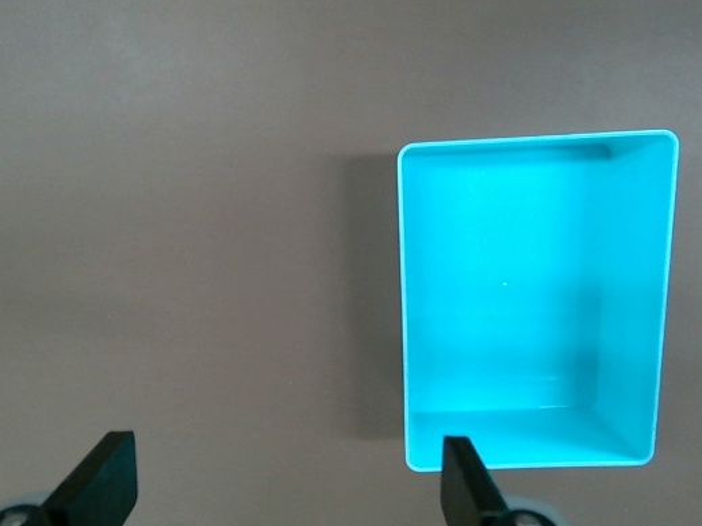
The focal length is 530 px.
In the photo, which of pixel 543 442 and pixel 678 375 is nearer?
pixel 543 442

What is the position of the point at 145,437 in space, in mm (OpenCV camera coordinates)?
(-252, 213, 629)

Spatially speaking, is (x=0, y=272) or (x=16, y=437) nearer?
(x=0, y=272)

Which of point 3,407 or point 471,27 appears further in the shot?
point 3,407

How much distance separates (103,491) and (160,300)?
0.492 metres

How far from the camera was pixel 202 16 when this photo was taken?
528mm

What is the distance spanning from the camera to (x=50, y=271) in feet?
1.919

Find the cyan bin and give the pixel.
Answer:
(405,295)

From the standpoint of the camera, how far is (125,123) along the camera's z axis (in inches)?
21.67

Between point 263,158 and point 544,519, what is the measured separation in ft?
1.635

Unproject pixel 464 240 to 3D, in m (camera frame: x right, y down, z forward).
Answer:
(0.123, -0.025, 0.576)

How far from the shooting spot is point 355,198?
0.568m

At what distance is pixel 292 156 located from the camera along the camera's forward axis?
55.8 centimetres

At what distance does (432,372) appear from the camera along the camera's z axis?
1.997 ft

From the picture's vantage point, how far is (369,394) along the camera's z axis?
61.6 cm

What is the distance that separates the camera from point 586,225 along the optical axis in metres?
0.572

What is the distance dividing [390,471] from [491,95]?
447mm

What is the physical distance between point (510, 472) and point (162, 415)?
0.423 metres
